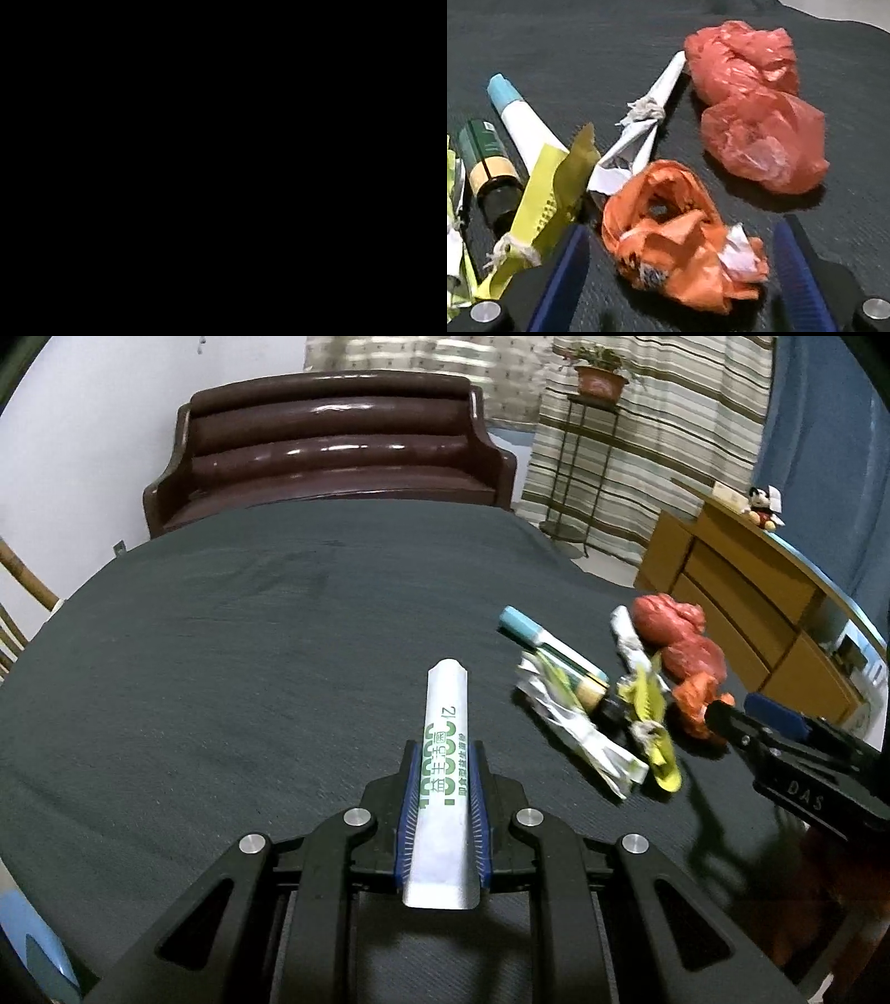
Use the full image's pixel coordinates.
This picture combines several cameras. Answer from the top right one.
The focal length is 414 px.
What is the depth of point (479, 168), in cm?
16.6
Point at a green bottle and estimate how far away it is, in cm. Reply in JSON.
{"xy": [489, 167], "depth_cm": 16.6}
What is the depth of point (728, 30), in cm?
19.2
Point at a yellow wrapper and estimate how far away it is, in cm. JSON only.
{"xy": [540, 207], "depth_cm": 14.6}
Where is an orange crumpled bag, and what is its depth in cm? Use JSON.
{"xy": [681, 241], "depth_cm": 11.6}
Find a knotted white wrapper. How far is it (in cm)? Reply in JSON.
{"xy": [641, 120], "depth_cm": 19.7}
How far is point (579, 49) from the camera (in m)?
0.272
